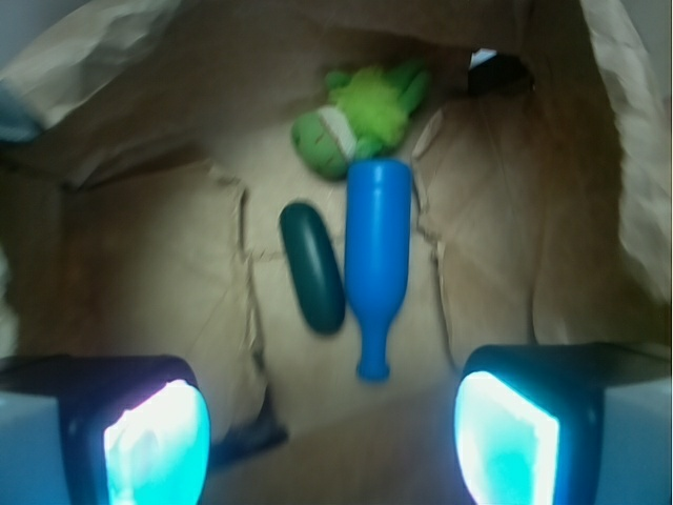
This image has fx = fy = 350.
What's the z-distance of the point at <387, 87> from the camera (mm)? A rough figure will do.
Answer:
172
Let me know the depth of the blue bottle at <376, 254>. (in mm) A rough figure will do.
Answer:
171
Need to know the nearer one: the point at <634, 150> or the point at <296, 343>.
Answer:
point at <634, 150>
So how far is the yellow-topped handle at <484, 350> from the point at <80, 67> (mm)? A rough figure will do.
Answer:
not found
